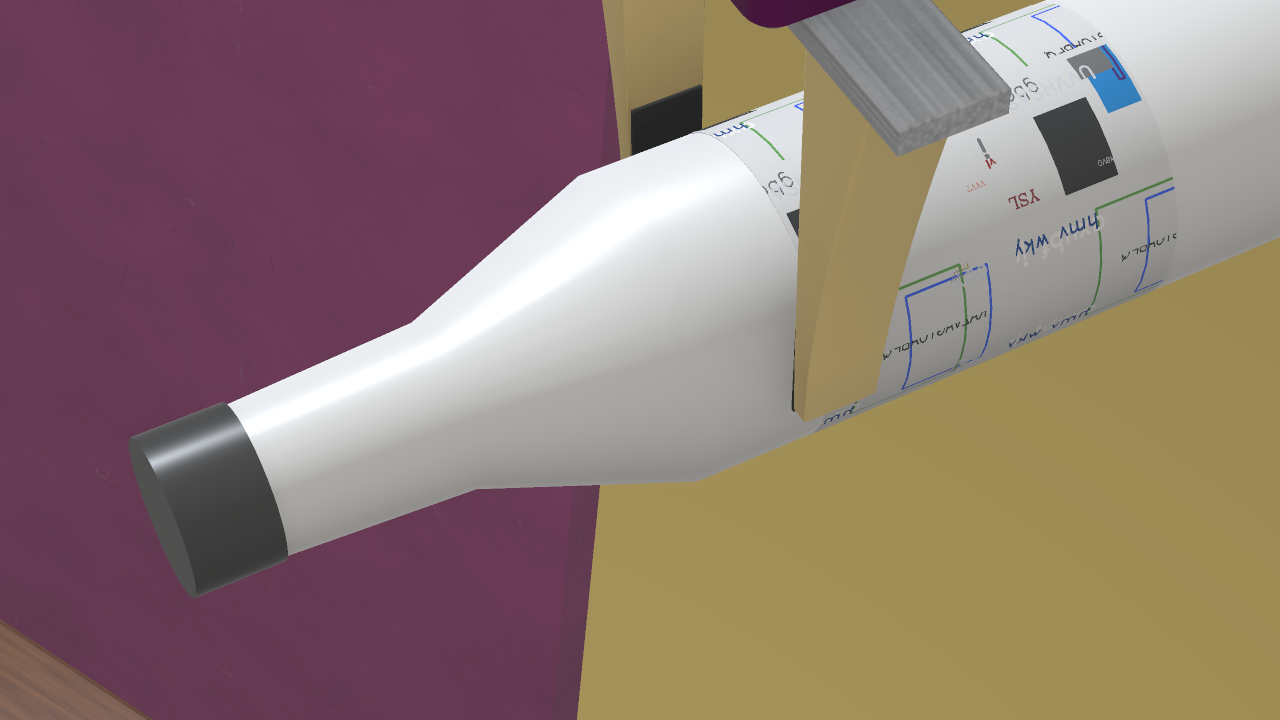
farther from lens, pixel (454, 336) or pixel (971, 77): pixel (454, 336)
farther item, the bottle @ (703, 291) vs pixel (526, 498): pixel (526, 498)
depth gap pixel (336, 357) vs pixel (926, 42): 7.1 centimetres
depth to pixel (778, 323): 49.1 centimetres
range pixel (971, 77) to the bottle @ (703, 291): 8.4 centimetres
